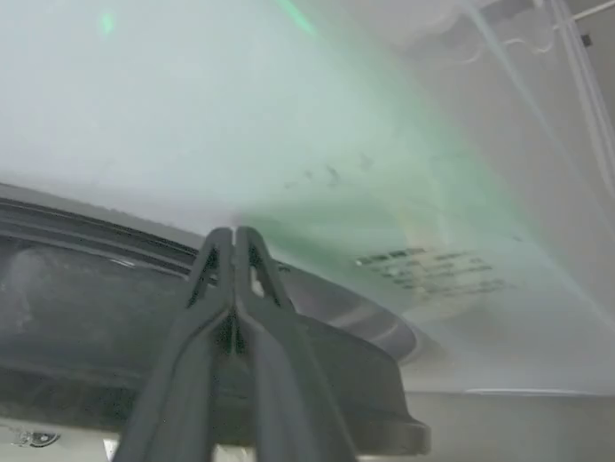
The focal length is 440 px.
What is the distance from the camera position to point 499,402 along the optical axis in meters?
0.56

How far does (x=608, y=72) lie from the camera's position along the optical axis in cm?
61.0

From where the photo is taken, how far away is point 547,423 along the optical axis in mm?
523

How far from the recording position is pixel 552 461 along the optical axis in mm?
509

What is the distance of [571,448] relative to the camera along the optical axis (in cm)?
50.4

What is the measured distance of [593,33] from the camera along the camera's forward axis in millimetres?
636

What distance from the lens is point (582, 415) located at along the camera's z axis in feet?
1.67
